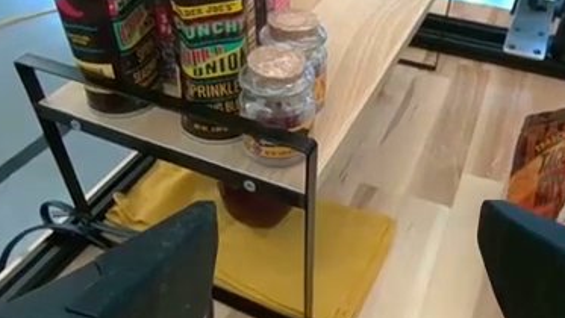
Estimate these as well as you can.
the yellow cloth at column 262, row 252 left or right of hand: left
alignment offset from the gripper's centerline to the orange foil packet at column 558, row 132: 7.8 inches right / 2.7 inches down
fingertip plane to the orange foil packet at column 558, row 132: 10.7 inches
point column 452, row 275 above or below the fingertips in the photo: below
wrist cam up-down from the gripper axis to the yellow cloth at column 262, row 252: 6.5 inches down
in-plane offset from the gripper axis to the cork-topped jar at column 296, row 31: 0.4 inches left / 0.8 inches up
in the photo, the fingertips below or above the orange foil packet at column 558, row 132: below
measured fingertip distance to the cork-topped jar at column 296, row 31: 7.5 inches
